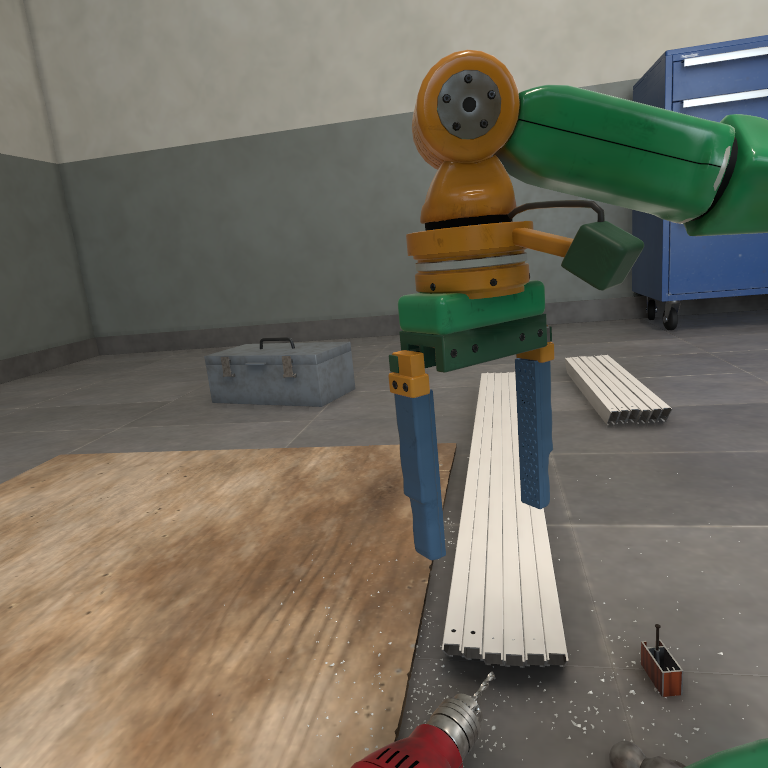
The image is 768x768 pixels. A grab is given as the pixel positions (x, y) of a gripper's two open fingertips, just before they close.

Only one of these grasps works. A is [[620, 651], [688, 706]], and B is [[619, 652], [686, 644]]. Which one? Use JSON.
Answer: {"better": "B", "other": "slips"}

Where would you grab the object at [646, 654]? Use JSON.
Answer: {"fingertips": [[638, 662], [684, 658]]}

